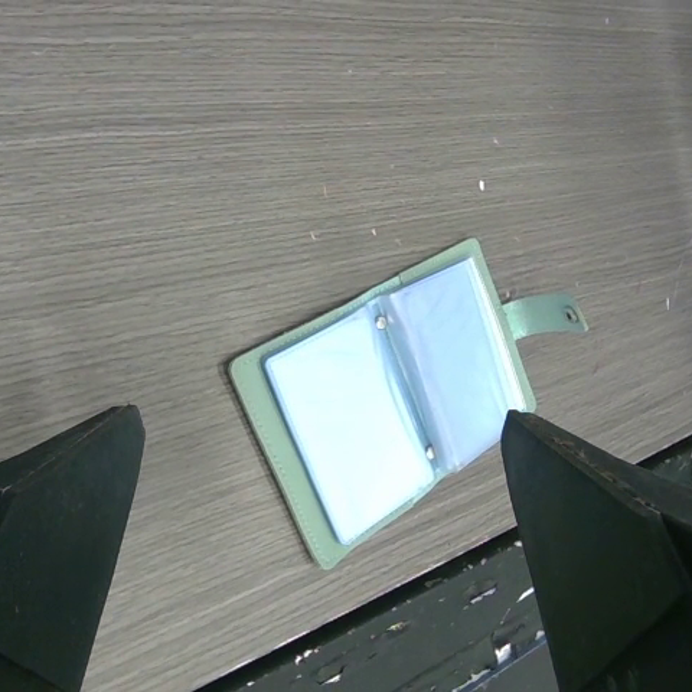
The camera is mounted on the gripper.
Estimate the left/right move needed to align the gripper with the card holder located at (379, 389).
I'd say 0.026 m to the right.
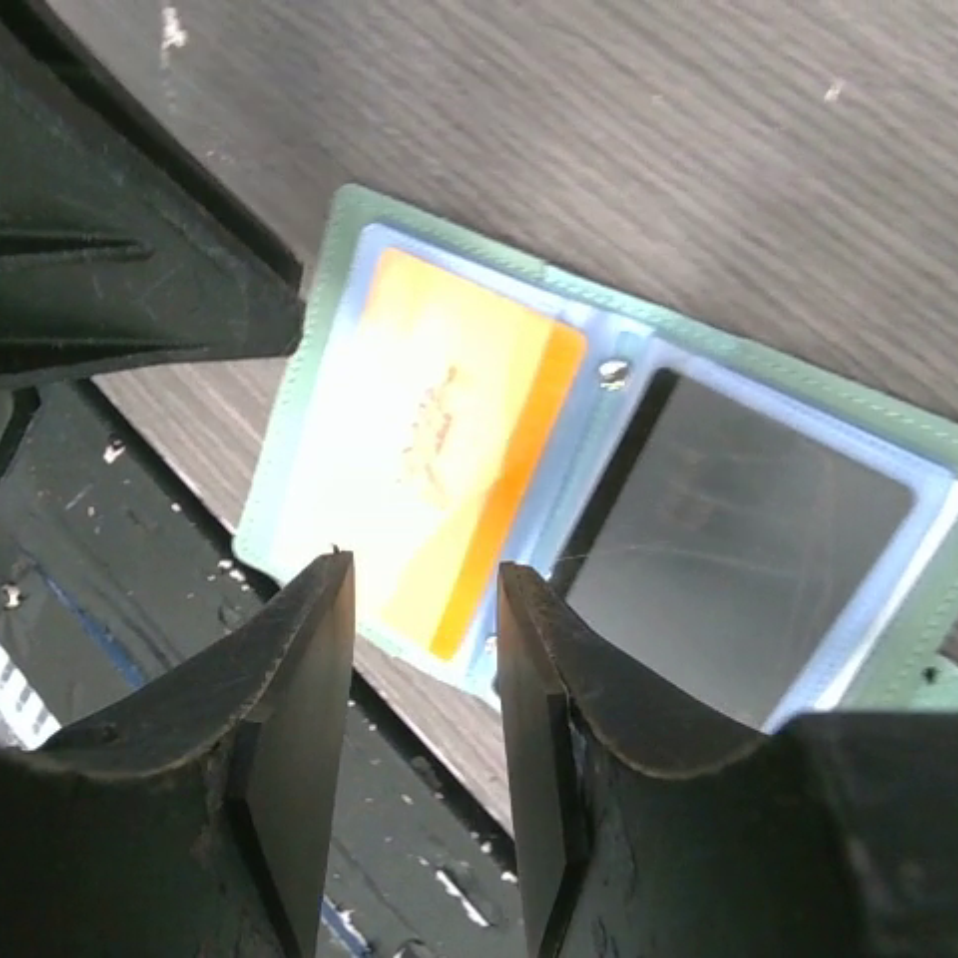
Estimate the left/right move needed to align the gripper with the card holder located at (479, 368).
I'd say 0.013 m to the right.
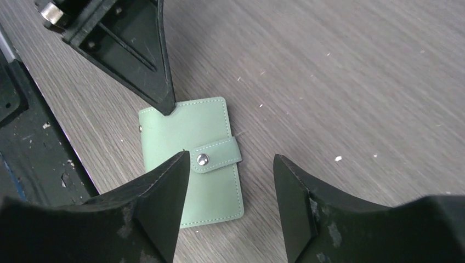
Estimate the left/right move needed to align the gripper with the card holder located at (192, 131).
I'd say 0.032 m to the left.
